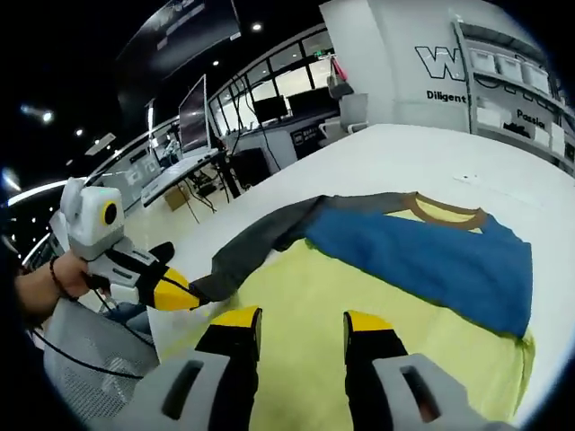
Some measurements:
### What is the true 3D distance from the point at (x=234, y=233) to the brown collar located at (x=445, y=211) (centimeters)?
35.9

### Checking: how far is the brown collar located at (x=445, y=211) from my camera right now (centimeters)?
22.3

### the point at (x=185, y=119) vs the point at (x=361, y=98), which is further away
point at (x=361, y=98)

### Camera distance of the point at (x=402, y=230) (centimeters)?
21.9

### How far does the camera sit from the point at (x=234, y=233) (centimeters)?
33.6

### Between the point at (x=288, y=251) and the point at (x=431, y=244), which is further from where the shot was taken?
point at (x=288, y=251)

